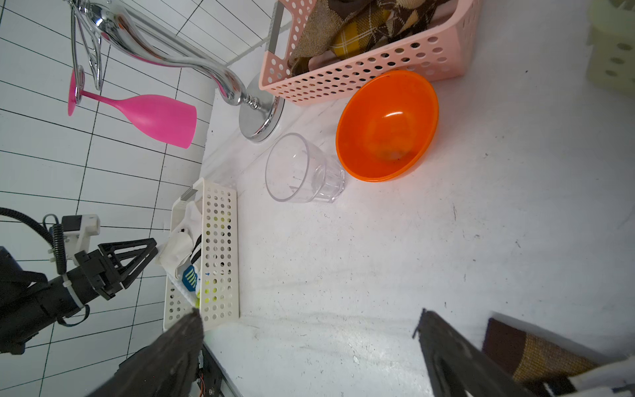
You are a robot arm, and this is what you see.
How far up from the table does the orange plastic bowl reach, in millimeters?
57 mm

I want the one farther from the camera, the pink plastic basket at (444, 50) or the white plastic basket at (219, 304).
The white plastic basket

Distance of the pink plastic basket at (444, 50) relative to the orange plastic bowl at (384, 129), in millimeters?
92 mm

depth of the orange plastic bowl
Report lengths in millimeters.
276 mm

